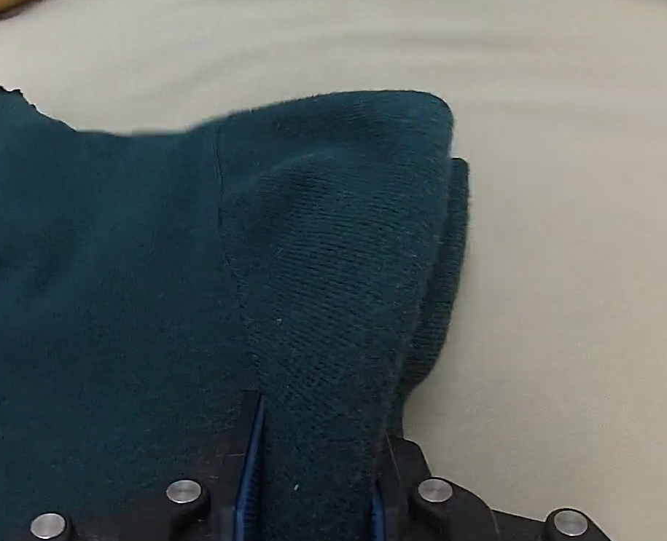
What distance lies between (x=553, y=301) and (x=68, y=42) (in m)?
0.40

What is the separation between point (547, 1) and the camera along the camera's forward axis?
0.28 m

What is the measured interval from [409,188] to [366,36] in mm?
160

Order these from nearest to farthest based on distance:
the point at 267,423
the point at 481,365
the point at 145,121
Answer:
1. the point at 267,423
2. the point at 481,365
3. the point at 145,121

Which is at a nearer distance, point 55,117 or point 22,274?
point 22,274

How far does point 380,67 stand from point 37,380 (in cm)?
22.3

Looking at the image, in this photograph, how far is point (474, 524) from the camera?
0.07 metres

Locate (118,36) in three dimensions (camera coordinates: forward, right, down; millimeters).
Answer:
(284, -162, -185)

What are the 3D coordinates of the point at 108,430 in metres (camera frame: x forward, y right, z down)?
(0.125, -0.072, 0.051)

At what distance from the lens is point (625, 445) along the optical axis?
0.398 ft

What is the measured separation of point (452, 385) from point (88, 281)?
138 millimetres

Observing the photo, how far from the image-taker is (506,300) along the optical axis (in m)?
0.15

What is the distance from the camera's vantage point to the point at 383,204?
135 mm

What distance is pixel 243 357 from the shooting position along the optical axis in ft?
0.43

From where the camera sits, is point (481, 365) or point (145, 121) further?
point (145, 121)

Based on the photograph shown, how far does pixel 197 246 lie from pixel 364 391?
0.09 m

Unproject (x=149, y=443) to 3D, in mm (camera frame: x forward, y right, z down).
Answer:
(122, -57, 53)

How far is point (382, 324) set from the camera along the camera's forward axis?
11.3cm

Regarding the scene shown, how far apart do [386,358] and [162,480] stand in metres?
0.08

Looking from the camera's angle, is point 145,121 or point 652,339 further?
point 145,121

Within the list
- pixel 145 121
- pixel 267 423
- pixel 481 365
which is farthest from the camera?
pixel 145 121

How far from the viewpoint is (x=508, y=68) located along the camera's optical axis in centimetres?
22.8

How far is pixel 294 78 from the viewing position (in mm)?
227
